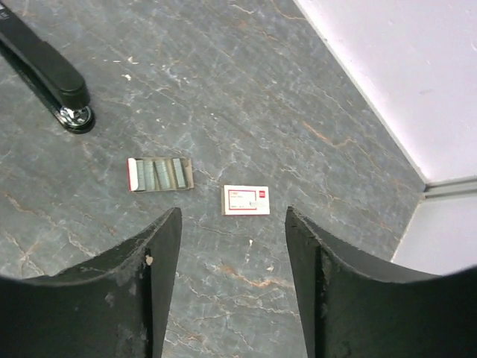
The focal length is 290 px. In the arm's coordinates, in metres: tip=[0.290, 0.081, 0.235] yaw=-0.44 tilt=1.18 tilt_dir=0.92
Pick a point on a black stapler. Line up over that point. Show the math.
Black stapler: at (50, 76)
Where the gripper would land: (148, 236)
Error right in the image ≈ -0.110 m
Error up in the image ≈ 0.136 m
Image right, in the arm's axes = (cos(yaw), sin(yaw)) = (cos(-0.44), sin(-0.44)) = (0.905, -0.426)
Image up, in the arm's axes = (-sin(yaw), cos(yaw)) = (0.426, 0.905)
Move = error right · image right + error up · image up = -0.110 · (0.905, -0.426) + 0.136 · (0.426, 0.905) = (-0.042, 0.170) m
Goal = tip + move = (0.290, 0.081) + (-0.042, 0.170) = (0.248, 0.251) m
Distance to move = √((-0.042)² + 0.170²) = 0.175 m
Lined up already (within 0.02 m)? 0.175 ≥ 0.02, so no
